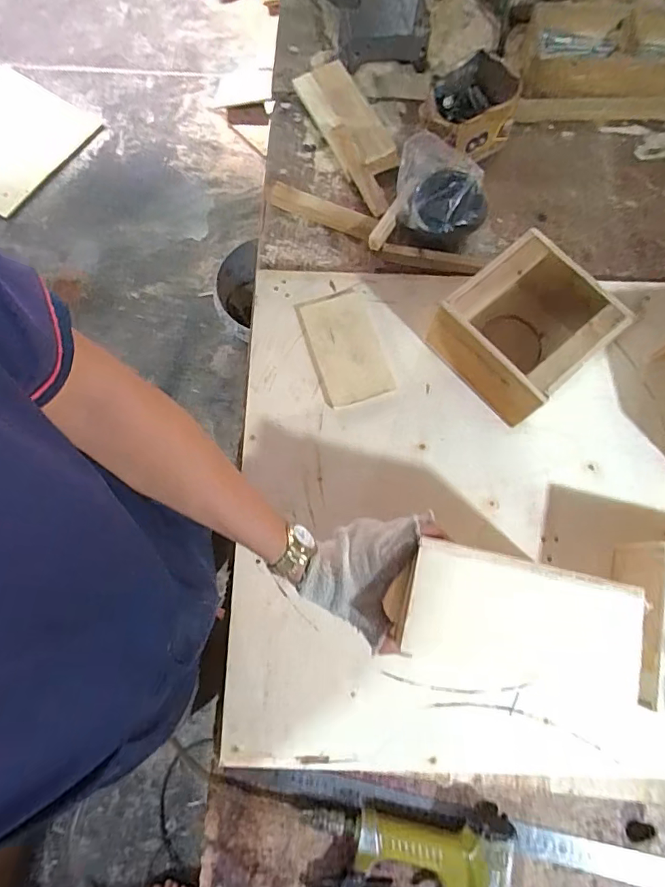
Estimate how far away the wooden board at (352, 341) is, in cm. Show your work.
Endpoints: (327, 296), (363, 402)
Physical size: about 15.6 cm
Apparent size = sqrt((363 - 327)^2 + (402 - 296)^2) = 112 px
Focal length: about 470 px
Distance = focal length * physical size / apparent size = 470 * 15.6 / 112 = 65.5 cm
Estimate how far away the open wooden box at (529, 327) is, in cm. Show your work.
Endpoints: (463, 382), (583, 270)
Physical size: about 21.4 cm
Apparent size = sqrt((583 - 463)^2 + (382 - 270)^2) = 164 px
Distance = focal length * physical size / apparent size = 470 * 21.4 / 164 = 61.3 cm
